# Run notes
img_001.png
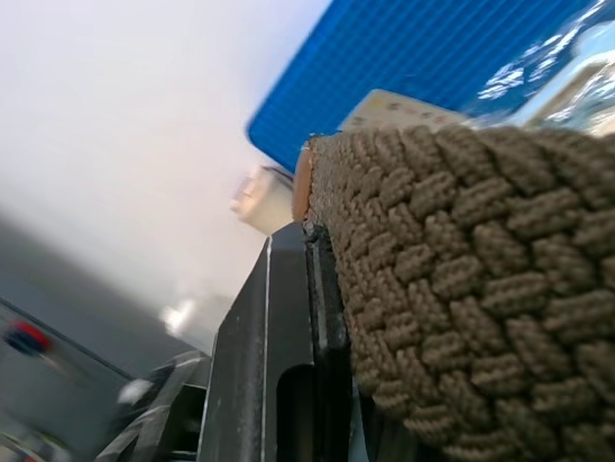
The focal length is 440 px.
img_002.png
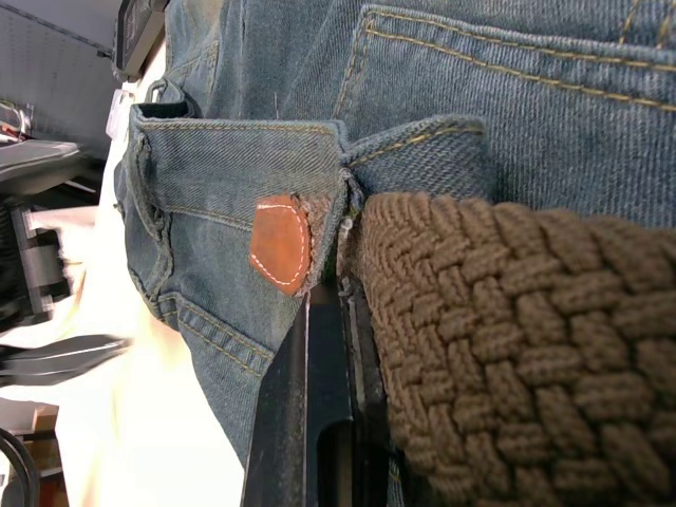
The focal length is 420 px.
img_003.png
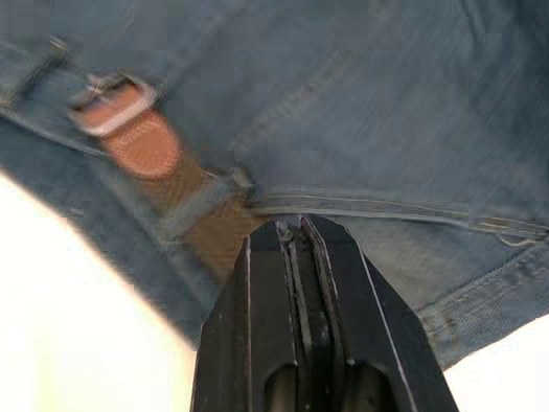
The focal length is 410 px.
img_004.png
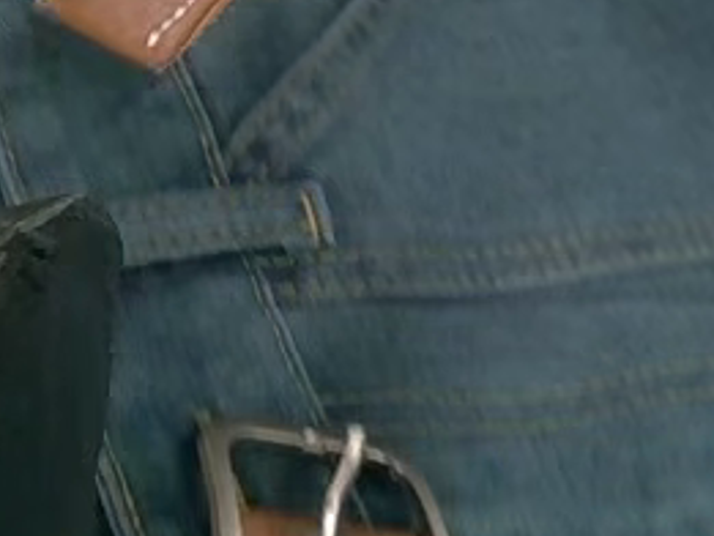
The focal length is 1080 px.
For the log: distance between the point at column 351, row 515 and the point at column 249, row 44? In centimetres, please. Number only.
10.9
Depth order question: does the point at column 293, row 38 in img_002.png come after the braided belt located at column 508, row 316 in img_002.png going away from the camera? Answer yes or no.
yes
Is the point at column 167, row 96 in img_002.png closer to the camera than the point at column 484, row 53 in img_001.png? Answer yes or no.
yes
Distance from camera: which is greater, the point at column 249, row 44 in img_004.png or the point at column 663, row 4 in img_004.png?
point at column 663, row 4 in img_004.png
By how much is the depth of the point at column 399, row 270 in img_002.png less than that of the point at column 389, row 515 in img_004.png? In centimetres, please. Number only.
13.3
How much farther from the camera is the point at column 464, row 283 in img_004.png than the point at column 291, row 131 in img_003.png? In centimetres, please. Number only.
5.0
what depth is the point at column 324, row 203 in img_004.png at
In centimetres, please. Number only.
22.6
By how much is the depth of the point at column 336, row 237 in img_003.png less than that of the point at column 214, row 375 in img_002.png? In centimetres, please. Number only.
9.6
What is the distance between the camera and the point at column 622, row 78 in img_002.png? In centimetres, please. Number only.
8.2
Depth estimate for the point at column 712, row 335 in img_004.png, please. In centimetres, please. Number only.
24.5
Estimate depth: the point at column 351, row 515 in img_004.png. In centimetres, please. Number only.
19.3
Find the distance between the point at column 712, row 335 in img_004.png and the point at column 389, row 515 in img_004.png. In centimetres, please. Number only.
9.4
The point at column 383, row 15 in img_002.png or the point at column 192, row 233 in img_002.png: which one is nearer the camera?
point at column 383, row 15 in img_002.png
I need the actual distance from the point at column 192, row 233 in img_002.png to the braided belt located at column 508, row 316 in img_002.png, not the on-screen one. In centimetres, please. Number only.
17.4
